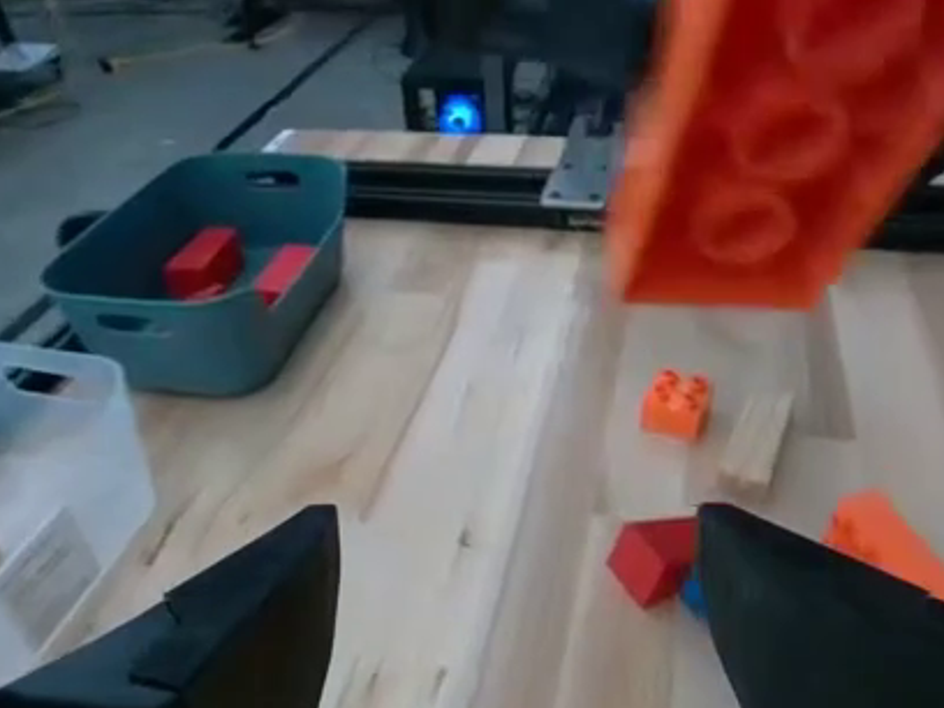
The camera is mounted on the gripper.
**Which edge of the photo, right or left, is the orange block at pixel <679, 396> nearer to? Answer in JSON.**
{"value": "right"}

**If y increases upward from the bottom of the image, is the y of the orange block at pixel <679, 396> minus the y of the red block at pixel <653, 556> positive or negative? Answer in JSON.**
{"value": "positive"}

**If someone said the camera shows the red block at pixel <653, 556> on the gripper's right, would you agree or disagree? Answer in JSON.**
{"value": "agree"}

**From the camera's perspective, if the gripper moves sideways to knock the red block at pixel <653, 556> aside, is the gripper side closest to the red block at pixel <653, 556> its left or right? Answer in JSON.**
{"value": "right"}

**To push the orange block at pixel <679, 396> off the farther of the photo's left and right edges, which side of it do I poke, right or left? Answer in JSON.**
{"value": "right"}

